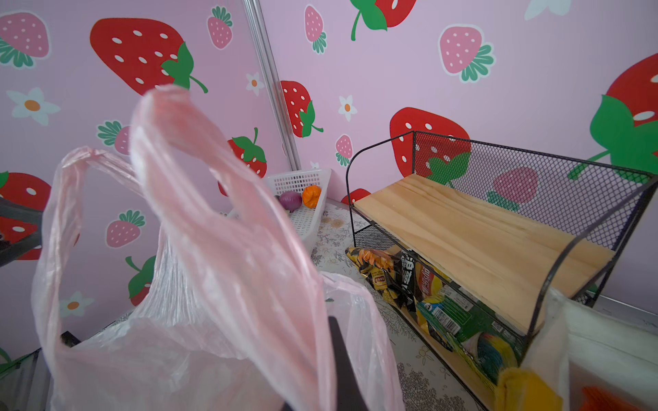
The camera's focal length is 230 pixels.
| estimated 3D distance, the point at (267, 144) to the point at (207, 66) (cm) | 26 |
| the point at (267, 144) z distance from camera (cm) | 80 |
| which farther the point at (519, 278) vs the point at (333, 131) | point at (333, 131) |
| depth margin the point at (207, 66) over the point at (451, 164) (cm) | 15 |
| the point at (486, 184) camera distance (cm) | 45 |
